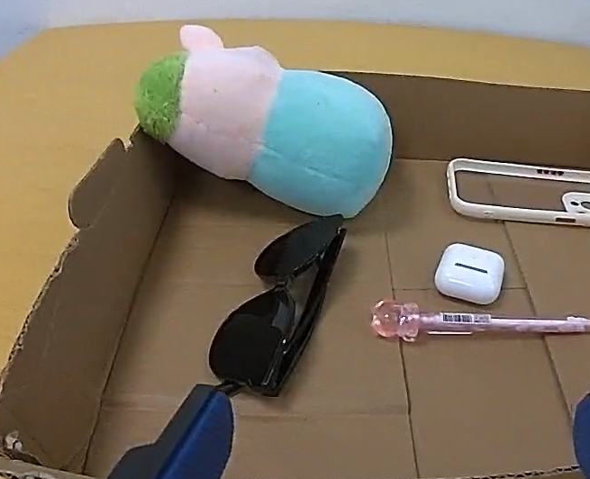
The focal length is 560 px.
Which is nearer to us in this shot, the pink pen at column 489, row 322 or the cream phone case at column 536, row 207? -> Closer: the pink pen
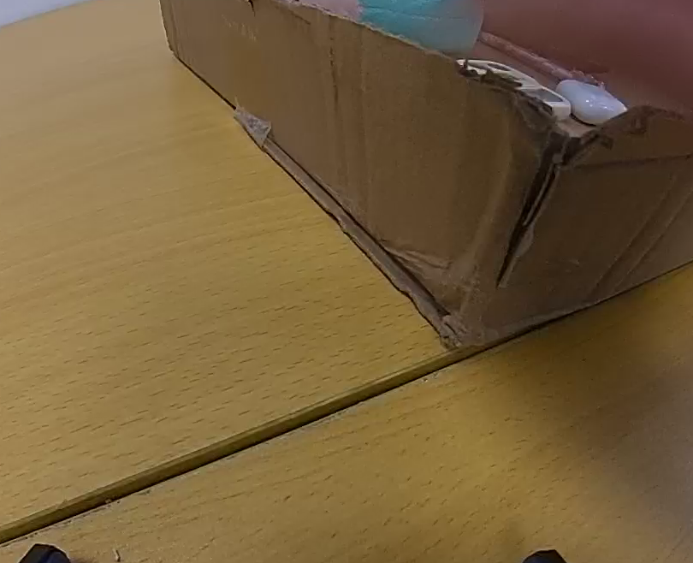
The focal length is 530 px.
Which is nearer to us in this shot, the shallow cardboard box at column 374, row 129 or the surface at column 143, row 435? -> Closer: the surface at column 143, row 435
